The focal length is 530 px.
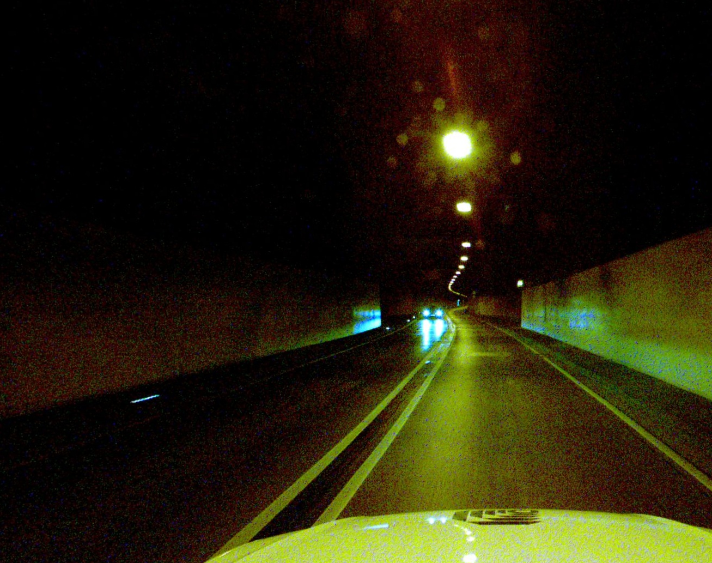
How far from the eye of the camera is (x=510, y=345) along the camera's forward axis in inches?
757

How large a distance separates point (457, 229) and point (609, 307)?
12083 mm

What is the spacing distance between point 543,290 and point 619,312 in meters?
14.4

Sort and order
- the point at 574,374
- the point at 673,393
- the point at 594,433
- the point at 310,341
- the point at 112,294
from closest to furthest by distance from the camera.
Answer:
the point at 594,433 → the point at 673,393 → the point at 112,294 → the point at 574,374 → the point at 310,341

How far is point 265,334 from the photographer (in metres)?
16.2

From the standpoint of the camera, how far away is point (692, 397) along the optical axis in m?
6.84

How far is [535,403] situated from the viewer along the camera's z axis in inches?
305

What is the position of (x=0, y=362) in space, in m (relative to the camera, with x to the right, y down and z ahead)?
(-4.29, 1.05, 7.98)

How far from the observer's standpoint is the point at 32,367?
27.7 ft

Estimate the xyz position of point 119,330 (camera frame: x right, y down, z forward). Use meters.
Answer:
(-3.78, 0.85, 10.20)

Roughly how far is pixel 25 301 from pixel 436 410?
567 centimetres

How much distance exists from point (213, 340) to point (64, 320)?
4522 millimetres

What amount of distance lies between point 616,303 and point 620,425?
23.1 ft

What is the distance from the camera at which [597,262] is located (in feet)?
46.9

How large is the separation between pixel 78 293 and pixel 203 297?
145 inches

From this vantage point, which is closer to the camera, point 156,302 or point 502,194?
point 156,302

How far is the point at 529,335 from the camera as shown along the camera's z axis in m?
23.8

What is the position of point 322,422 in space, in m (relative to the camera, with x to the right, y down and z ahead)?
(-0.37, 1.86, 7.33)

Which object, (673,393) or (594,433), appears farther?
(673,393)

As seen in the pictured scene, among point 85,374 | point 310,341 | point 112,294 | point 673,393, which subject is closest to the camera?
point 673,393

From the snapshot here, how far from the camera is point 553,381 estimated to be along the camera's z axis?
994 centimetres

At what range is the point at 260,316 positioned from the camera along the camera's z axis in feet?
52.3

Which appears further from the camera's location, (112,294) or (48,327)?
(112,294)
